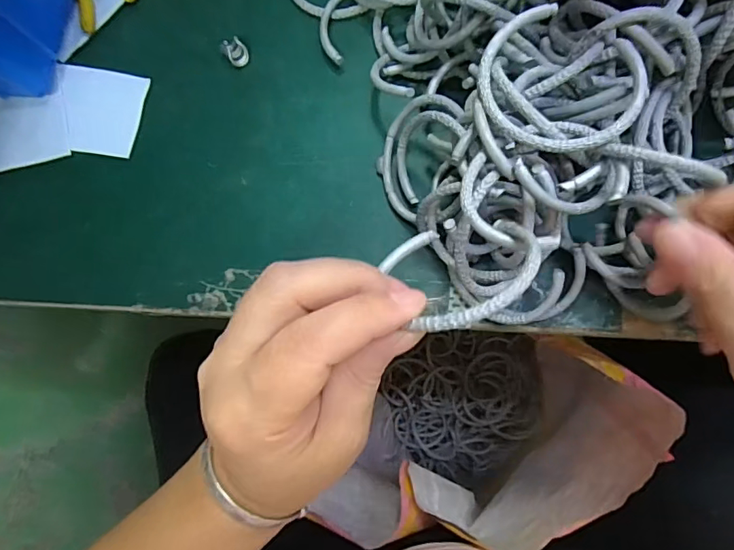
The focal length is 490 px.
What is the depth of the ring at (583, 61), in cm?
19.6
